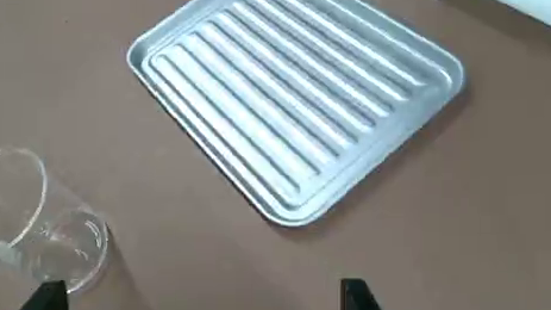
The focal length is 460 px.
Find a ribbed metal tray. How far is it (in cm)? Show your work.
Position in the image: (296, 85)
Edges: (205, 150), (365, 4)
Apparent size = sqrt((365 - 205)^2 + (150 - 4)^2) = 217 px
Actual size: about 20.0 cm
Depth = focal length * actual size / apparent size = 460 * 20.0 / 217 = 42.4 cm
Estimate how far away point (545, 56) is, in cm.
36.5
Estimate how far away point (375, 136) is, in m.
0.358
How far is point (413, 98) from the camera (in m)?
0.368
